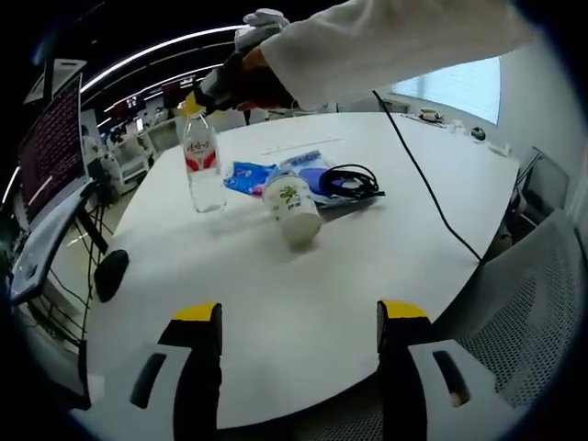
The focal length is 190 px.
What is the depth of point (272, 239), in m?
0.273
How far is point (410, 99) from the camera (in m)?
2.007
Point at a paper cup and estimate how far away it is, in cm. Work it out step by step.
Position in the image: (287, 195)
Edge pixels: (276, 219), (311, 198)
Size in the image = √((311 − 276)² + (219 − 198)²) = 41 px
Real size ≈ 5.3 cm
Depth = focal length × real size ÷ size in the image = 190 × 5.3 ÷ 41 = 24.6 cm
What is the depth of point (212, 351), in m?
0.069
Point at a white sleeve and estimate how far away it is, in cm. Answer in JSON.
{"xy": [323, 66], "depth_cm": 13.7}
